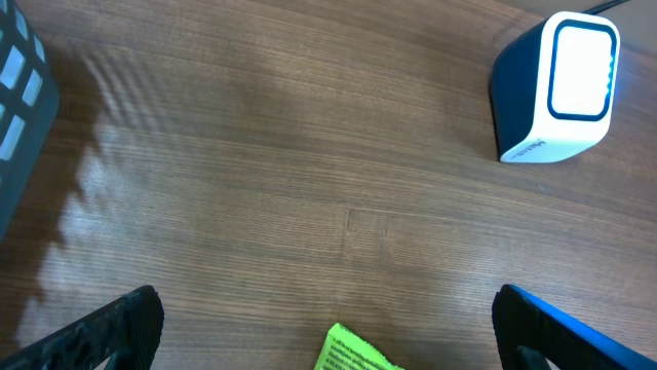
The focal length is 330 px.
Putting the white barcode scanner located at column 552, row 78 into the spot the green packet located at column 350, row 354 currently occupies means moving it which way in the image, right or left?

left

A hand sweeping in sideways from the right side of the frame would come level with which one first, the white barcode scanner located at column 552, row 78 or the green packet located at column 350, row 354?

the white barcode scanner

